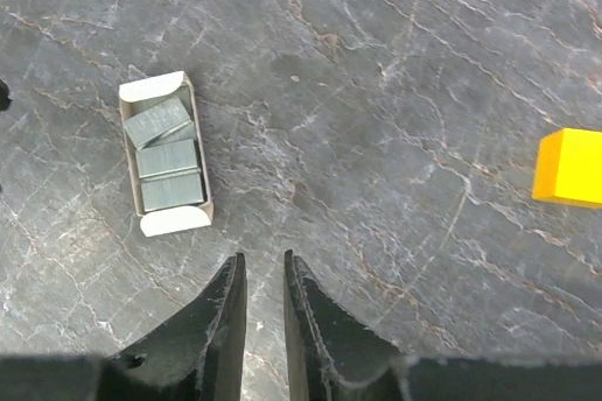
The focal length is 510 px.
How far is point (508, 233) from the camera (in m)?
0.21
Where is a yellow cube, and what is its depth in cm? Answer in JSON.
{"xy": [586, 161], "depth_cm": 17.9}
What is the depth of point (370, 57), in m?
0.22
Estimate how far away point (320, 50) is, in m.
0.22
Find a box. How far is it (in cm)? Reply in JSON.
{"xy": [142, 93], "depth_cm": 21.2}
